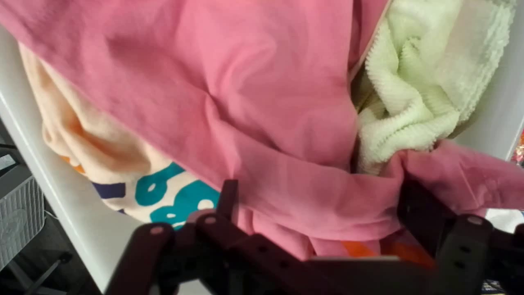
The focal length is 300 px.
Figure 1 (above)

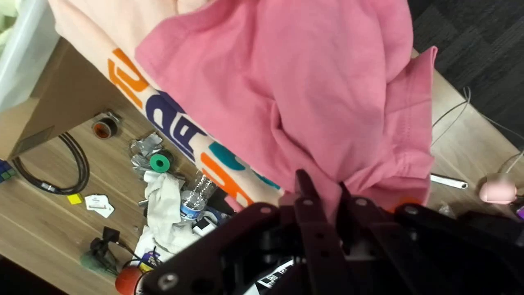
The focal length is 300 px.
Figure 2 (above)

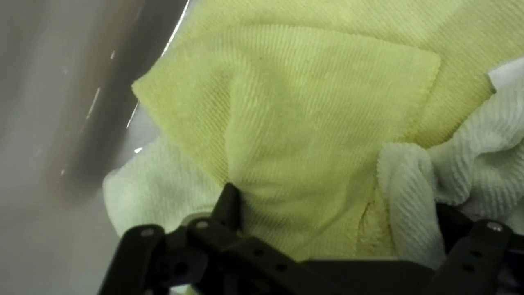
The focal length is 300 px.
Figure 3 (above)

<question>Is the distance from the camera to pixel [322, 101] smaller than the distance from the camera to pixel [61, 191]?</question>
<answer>yes</answer>
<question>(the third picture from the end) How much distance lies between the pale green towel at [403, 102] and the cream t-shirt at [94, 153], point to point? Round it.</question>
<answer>~7 inches</answer>
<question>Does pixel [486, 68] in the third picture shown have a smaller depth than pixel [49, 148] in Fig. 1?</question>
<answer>yes</answer>
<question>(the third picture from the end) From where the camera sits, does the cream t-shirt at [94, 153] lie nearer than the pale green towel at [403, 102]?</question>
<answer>no</answer>
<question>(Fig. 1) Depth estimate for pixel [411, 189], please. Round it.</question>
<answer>~6 inches</answer>
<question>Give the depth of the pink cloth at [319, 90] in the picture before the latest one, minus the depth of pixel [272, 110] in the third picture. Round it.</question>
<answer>1 inch</answer>
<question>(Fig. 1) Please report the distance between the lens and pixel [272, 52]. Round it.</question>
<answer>~6 inches</answer>
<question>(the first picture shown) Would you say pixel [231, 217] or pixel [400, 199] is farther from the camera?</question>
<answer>pixel [400, 199]</answer>
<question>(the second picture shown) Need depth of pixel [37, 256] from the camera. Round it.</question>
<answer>~39 inches</answer>
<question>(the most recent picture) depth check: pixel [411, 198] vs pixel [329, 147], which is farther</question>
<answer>pixel [329, 147]</answer>
